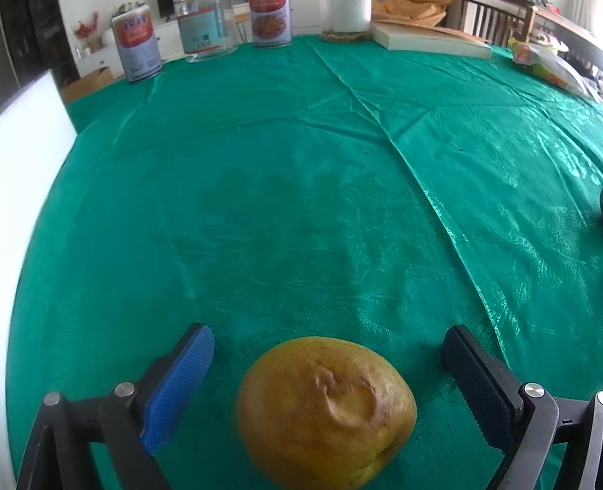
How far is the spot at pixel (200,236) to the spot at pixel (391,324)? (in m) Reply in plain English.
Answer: The segment joining the spot at pixel (200,236) and the spot at pixel (391,324) has a length of 0.106 m.
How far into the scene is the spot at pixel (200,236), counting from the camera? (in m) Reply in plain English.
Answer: Relative to the camera, the spot at pixel (200,236) sits at a depth of 0.152 m.
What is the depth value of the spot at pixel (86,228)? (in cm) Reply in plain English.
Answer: The camera sees the spot at pixel (86,228) at a depth of 16.7 cm.
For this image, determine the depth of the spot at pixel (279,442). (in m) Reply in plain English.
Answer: The z-distance from the camera to the spot at pixel (279,442) is 0.065 m.
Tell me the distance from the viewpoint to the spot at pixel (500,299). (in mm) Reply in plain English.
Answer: The spot at pixel (500,299) lies at roughly 115 mm from the camera.
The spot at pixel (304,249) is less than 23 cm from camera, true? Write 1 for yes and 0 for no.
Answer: 1
